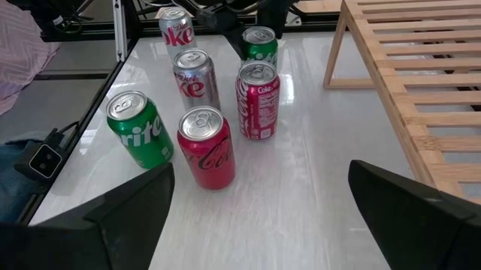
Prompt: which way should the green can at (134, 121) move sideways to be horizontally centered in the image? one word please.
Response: Right.

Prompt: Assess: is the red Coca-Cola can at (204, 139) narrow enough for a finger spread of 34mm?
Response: No.

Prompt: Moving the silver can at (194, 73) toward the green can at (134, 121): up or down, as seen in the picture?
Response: Down.

